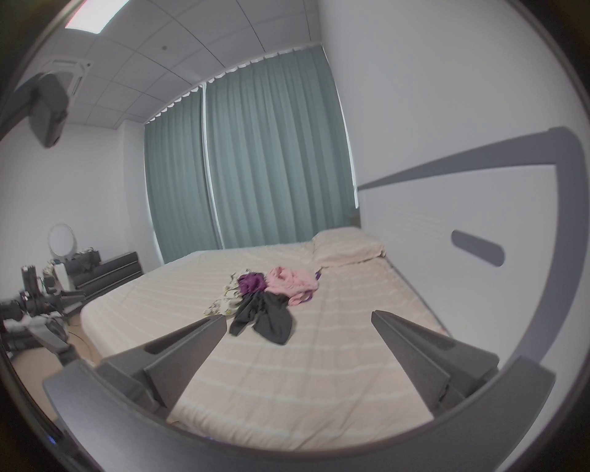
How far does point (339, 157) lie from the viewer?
1623mm

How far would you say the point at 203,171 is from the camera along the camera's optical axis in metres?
1.92

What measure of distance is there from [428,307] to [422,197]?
35.2 centimetres

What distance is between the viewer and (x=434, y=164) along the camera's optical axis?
31.3cm

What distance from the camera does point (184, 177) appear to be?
200.0 centimetres

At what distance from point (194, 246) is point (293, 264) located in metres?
2.02

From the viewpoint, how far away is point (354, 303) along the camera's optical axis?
539 millimetres

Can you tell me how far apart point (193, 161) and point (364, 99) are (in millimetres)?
2227

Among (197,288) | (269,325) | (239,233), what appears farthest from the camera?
(239,233)

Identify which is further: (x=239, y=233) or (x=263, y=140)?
(x=239, y=233)

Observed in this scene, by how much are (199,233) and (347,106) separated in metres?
2.43

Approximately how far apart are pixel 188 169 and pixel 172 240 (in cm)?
126.5

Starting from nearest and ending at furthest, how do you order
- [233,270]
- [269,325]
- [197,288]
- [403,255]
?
[269,325] → [403,255] → [197,288] → [233,270]

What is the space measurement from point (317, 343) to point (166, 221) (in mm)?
2982

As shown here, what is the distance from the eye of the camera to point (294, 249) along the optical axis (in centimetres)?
133.2

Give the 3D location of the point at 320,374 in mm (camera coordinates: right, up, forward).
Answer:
(63, -326, 302)

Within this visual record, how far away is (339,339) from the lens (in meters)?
0.40

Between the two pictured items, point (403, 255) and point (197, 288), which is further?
point (197, 288)

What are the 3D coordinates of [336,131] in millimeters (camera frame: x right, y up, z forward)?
(474, 1172, 1550)

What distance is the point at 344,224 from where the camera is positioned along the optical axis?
1.80 meters

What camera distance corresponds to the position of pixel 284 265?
101.7cm

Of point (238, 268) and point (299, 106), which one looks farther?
point (299, 106)

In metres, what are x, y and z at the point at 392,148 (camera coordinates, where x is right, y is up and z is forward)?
(0.418, 0.374, 0.559)
